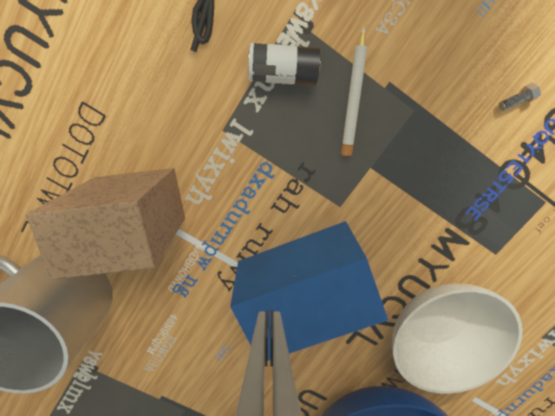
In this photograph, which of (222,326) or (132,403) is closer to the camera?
(222,326)

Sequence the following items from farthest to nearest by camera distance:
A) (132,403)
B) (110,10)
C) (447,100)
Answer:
(132,403)
(447,100)
(110,10)

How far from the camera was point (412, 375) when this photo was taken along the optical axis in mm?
330

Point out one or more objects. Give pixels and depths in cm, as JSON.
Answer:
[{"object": "mug", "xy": [55, 307], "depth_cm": 26.0}, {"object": "block", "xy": [309, 289], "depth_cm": 25.4}, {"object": "battery", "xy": [284, 64], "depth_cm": 24.4}, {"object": "pen", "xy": [355, 94], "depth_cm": 26.9}, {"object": "bowl", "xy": [455, 338], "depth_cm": 35.3}, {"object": "bolt", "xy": [525, 94], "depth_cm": 27.1}]

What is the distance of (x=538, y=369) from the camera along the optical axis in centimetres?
37.6

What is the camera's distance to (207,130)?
0.930 ft

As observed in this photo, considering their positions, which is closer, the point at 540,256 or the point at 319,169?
the point at 319,169

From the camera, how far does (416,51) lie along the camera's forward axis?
0.27 meters

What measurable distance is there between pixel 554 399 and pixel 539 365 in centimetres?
5.8

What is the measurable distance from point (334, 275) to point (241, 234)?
0.10 meters

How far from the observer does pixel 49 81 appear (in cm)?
26.8

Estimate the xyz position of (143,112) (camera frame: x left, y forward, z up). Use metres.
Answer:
(0.106, 0.277, 0.076)

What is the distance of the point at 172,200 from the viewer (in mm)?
276

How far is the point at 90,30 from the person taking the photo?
257 mm

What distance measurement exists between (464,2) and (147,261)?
28.9cm

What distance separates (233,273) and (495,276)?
251 mm

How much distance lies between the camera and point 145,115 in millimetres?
278

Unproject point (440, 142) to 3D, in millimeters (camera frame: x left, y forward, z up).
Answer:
(-135, 291, 55)
